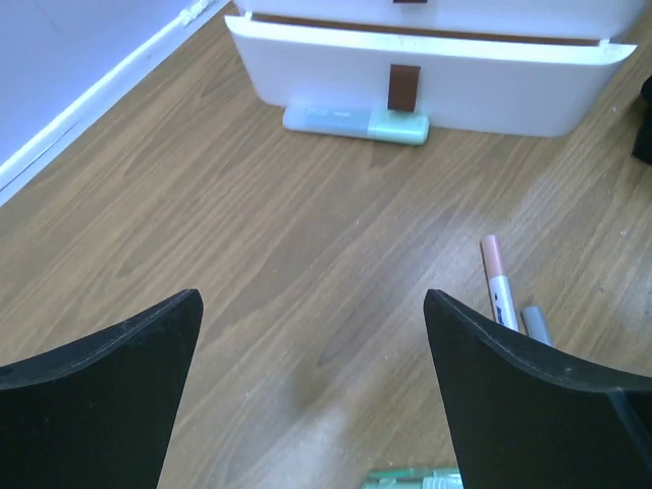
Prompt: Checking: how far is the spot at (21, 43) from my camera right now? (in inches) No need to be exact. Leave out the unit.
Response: 13

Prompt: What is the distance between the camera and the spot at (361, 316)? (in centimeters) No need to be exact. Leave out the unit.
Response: 28

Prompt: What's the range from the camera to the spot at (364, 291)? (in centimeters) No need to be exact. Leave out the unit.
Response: 29

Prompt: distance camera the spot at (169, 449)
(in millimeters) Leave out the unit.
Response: 270

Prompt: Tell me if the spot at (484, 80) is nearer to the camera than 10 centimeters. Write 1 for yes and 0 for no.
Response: 0

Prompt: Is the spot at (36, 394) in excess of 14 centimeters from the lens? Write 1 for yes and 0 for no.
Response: 0

